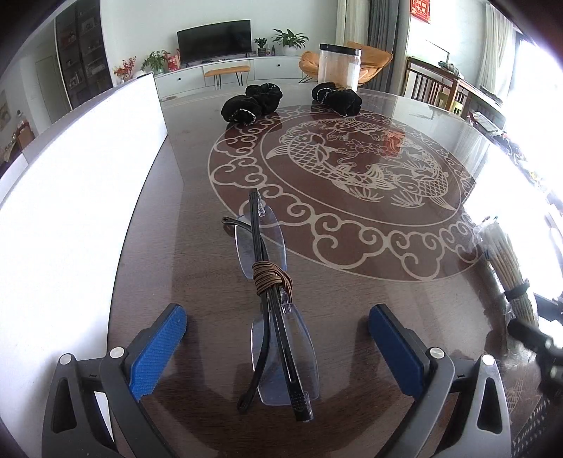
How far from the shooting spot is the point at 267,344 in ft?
0.316

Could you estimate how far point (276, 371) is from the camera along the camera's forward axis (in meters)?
0.099

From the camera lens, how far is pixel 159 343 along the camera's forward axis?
0.077m

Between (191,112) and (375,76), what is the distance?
2517 millimetres

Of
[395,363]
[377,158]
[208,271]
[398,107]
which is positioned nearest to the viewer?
[395,363]

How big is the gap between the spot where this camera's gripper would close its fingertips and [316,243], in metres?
0.048

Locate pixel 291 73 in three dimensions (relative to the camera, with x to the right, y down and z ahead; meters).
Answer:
(0.184, -2.046, 2.009)

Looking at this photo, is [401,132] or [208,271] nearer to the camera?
[208,271]

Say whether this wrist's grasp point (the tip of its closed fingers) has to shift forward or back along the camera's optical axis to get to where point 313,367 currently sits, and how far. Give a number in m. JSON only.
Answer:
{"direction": "back", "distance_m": 0.031}

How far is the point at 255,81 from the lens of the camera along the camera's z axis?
6.700 feet

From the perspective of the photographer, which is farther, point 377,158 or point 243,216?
point 377,158

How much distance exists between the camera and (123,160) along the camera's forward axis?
14.8 cm

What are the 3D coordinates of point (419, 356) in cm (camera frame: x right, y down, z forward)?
(5.6, 4.3, 6.3)

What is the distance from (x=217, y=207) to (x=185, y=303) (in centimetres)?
8.1

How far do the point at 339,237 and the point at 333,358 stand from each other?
8.1 cm

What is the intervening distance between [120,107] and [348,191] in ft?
0.725

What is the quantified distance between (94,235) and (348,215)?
186 mm

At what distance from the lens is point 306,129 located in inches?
9.96

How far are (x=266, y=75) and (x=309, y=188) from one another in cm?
266.5

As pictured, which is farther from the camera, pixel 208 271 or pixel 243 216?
pixel 243 216

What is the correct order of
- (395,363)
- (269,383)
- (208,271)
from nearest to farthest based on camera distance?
(395,363), (269,383), (208,271)

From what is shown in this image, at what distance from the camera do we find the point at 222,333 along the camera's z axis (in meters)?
0.112

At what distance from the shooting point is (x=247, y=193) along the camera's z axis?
0.581ft

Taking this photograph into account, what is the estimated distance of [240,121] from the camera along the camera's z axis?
25.7 cm

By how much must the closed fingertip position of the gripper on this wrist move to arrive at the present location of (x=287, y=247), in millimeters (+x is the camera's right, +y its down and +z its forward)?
(8, -33, 14)

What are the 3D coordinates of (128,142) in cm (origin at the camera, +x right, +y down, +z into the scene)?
(-13.9, -9.6, 15.3)

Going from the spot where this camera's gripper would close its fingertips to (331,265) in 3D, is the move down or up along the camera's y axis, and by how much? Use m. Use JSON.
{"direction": "up", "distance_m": 0.022}
